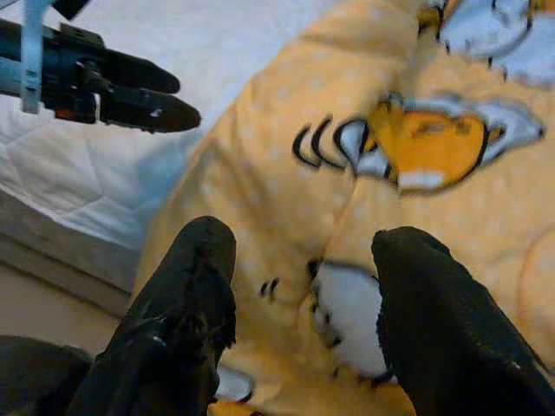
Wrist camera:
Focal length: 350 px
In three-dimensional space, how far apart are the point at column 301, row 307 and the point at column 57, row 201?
My estimate is 34.7 centimetres.
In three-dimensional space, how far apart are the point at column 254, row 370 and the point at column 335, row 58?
My estimate is 33.9 centimetres.
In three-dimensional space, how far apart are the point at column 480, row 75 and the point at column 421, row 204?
My estimate is 20.3 centimetres.
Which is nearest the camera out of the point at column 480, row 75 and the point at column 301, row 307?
Closer: the point at column 301, row 307
